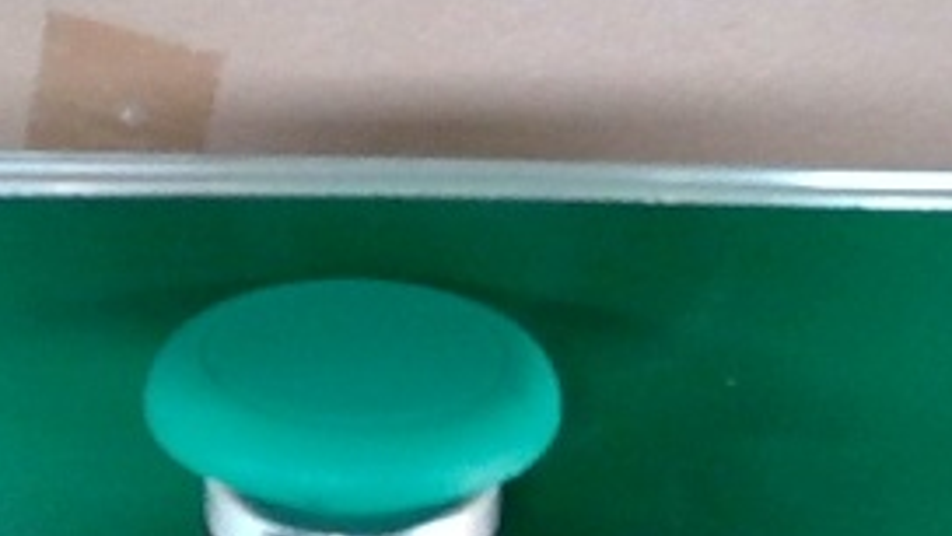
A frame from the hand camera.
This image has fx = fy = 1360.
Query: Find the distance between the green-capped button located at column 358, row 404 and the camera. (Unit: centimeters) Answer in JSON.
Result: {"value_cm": 12.5}
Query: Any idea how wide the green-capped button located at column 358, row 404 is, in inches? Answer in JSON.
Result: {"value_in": 1.5}
